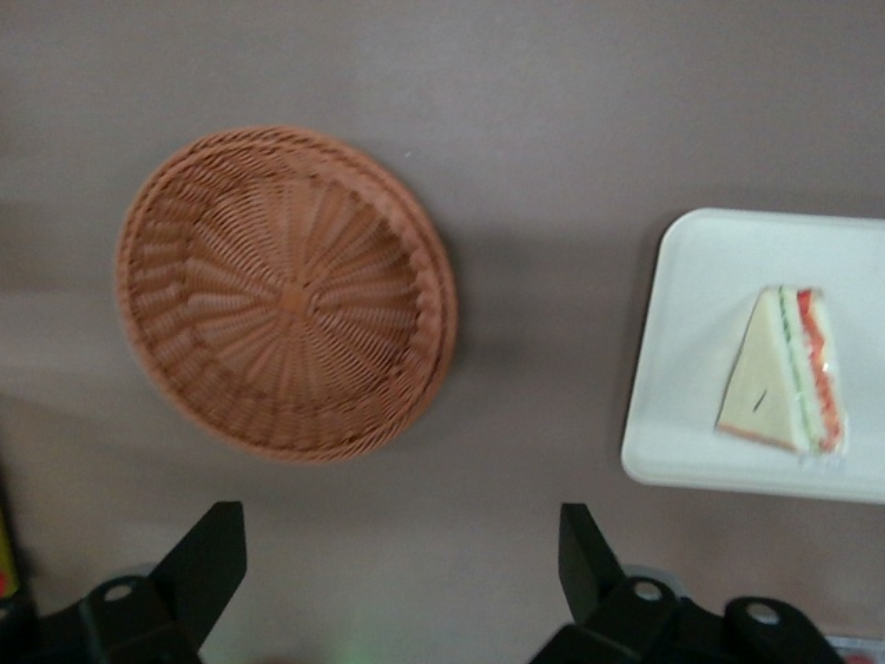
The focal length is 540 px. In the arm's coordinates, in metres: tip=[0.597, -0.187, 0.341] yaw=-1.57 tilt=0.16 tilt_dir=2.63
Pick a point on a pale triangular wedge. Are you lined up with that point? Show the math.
Pale triangular wedge: at (784, 370)
Going straight down, the gripper lands at: (455, 300)
Gap right in the picture ≈ 0.282 m
Gap up in the picture ≈ -0.067 m
Picture right, in the arm's axes = (cos(yaw), sin(yaw)) = (cos(-1.57), sin(-1.57)) = (0.001, -1.000)
Picture up, in the arm's axes = (-sin(yaw), cos(yaw)) = (1.000, 0.001)
Move = gap right * picture right + gap up * picture up = 0.282 * (0.001, -1.000) + (-0.067) * (1.000, 0.001) = (-0.067, -0.282) m
Goal = tip + move = (0.597, -0.187) + (-0.067, -0.282) = (0.530, -0.469) m
Length of the move = sqrt((-0.067)^2 + (-0.282)^2) = 0.290 m
Lined up (within 0.02 m)? 0.290 >= 0.02, so no
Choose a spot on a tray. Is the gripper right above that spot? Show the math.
Tray: at (693, 346)
Going straight down, the gripper lands at: (455, 300)
Gap right in the picture ≈ 0.214 m
Gap up in the picture ≈ -0.056 m
Picture right, in the arm's axes = (cos(yaw), sin(yaw)) = (cos(-1.57), sin(-1.57)) = (0.001, -1.000)
Picture up, in the arm's axes = (-sin(yaw), cos(yaw)) = (1.000, 0.001)
Move = gap right * picture right + gap up * picture up = 0.214 * (0.001, -1.000) + (-0.056) * (1.000, 0.001) = (-0.056, -0.214) m
Goal = tip + move = (0.597, -0.187) + (-0.056, -0.214) = (0.541, -0.401) m
Length of the move = sqrt((-0.056)^2 + (-0.214)^2) = 0.221 m
Lined up (within 0.02 m)? 0.221 >= 0.02, so no
